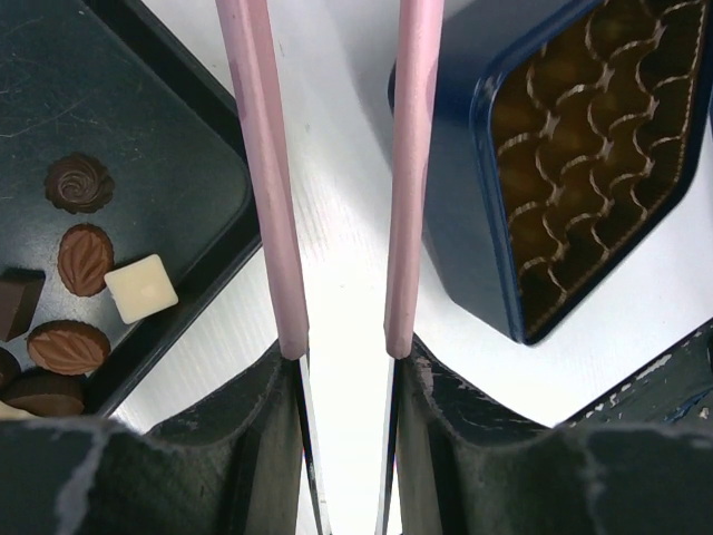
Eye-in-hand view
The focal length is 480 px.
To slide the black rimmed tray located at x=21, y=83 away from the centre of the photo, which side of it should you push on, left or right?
right
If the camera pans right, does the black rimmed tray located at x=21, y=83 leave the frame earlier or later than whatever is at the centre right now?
earlier
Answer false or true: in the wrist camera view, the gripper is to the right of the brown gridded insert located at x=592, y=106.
false
